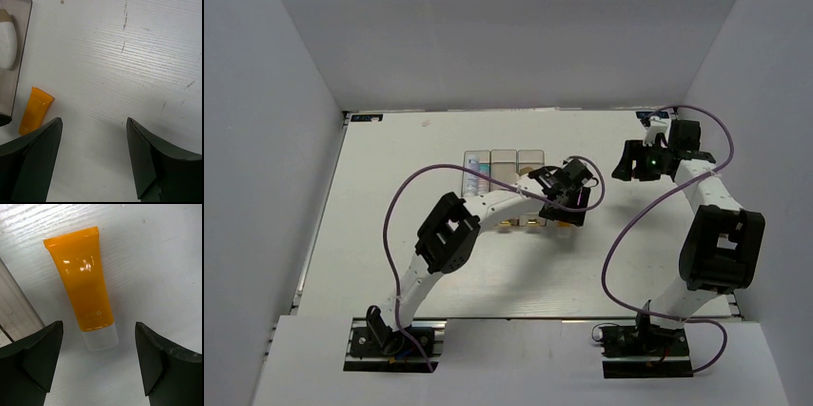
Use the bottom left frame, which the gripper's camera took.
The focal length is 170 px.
(1) What's the z-distance of the white cap at (x=100, y=337) from the camera?
Solution: 16.9 centimetres from the camera.
(2) Given the spot at pixel (x=44, y=220) and the spot at pixel (x=174, y=383), return the one farther from the camera.
Solution: My answer is the spot at pixel (x=44, y=220).
(3) From the camera's viewpoint, is the spot at pixel (x=152, y=362) closer in than the orange tube at (x=83, y=280)?
Solution: Yes.
(4) Distance of the spot at pixel (x=104, y=365) from the lens?
Solution: The depth is 20.7 centimetres.
(5) distance camera the spot at pixel (x=49, y=356)
Solution: Close to 11.6 centimetres.
(6) Please identify which of the spot at pixel (x=92, y=378) and the spot at pixel (x=17, y=385) is nearest the camera.
Solution: The spot at pixel (x=17, y=385), by the look of it.
